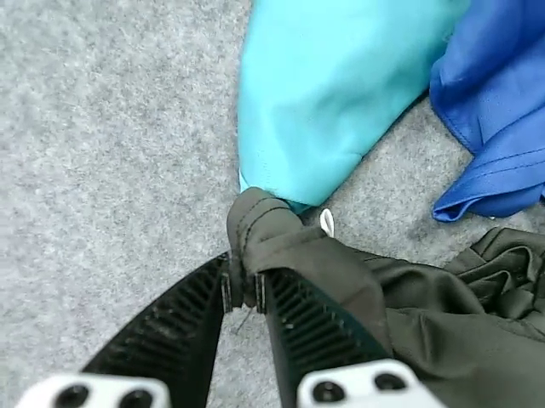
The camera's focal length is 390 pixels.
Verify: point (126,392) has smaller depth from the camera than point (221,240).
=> Yes.
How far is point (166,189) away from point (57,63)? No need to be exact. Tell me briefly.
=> Somewhere around 3 inches.
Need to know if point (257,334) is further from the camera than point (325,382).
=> Yes.
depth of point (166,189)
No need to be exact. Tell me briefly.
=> Roughly 8 inches.
